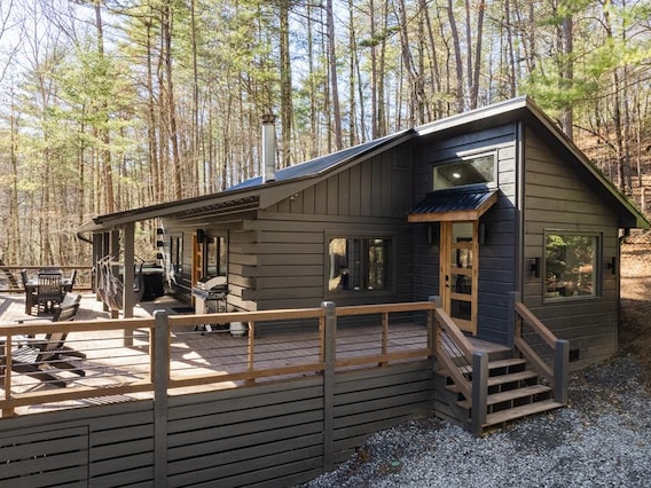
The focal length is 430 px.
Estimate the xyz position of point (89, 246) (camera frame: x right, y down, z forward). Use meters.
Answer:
(-11.47, 0.14, 20.84)

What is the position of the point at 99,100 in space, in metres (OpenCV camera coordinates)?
(-7.77, -4.94, 14.69)

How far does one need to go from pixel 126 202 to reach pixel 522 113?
22143mm

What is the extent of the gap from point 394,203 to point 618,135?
432 inches

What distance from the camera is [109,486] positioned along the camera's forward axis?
12.3 feet

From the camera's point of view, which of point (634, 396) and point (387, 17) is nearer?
point (634, 396)

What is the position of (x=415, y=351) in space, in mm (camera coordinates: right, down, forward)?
(1129, 1346, 5371)

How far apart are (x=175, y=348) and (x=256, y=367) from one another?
146 cm

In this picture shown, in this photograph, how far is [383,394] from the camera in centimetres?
513

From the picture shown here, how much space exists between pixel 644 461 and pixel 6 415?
606 cm

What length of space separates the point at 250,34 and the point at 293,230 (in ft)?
40.4

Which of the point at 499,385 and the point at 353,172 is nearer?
the point at 499,385

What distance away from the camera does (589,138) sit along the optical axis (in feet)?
74.9

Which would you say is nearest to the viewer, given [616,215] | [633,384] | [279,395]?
[279,395]

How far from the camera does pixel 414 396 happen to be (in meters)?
5.35

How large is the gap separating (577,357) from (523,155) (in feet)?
11.4

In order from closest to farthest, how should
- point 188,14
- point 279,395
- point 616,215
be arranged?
1. point 279,395
2. point 616,215
3. point 188,14

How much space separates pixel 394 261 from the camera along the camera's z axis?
7758 millimetres

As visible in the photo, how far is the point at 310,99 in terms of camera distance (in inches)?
797

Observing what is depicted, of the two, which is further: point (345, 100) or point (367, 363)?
point (345, 100)

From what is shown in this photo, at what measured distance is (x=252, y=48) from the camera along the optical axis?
16.3 metres

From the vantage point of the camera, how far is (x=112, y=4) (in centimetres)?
1485

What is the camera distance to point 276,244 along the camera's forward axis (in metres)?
6.68
